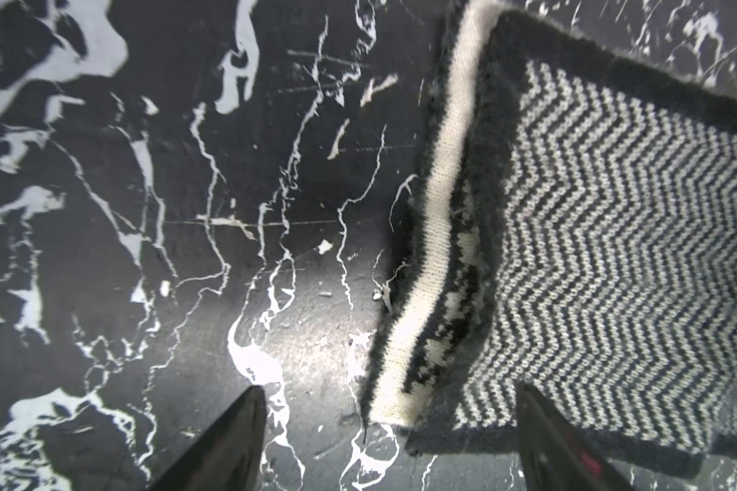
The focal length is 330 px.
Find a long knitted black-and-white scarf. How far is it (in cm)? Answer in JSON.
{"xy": [643, 235], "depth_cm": 18.6}
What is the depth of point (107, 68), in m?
0.121
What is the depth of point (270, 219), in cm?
14.1
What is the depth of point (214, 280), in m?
0.139
